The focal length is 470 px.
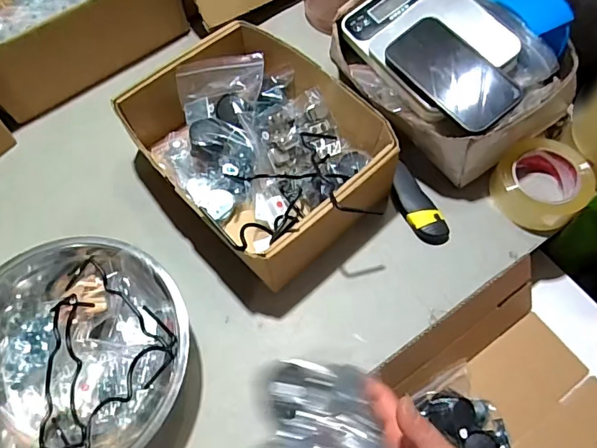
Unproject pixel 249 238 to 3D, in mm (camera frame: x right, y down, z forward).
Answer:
(-63, 19, 592)

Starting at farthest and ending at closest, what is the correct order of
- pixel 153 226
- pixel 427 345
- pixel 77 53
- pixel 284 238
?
1. pixel 77 53
2. pixel 153 226
3. pixel 427 345
4. pixel 284 238

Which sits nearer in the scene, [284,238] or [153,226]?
[284,238]

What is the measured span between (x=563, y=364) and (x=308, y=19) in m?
0.647

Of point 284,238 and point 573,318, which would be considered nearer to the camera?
point 284,238

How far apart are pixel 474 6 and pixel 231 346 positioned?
526 mm

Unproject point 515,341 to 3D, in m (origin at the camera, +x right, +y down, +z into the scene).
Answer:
(0.283, 0.154, 0.607)

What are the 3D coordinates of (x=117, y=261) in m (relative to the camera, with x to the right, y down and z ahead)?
(-0.206, 0.043, 0.530)

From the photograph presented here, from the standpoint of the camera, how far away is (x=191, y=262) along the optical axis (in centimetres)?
58.7

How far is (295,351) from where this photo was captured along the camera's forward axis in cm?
53.3

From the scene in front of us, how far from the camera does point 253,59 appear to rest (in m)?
0.627

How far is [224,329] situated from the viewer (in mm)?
545

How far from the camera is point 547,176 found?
2.087 feet

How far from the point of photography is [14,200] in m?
0.609

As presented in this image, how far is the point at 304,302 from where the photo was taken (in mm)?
559

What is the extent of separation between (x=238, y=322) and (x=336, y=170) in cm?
22.5

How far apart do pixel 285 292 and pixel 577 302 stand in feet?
1.351

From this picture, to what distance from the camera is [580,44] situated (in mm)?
776

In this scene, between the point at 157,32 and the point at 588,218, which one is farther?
the point at 157,32

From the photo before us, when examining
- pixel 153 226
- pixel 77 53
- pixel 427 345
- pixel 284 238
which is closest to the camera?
pixel 284 238

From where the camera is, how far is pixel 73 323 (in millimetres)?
506

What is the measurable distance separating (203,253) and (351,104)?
10.50 inches

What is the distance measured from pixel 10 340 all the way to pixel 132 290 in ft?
0.470
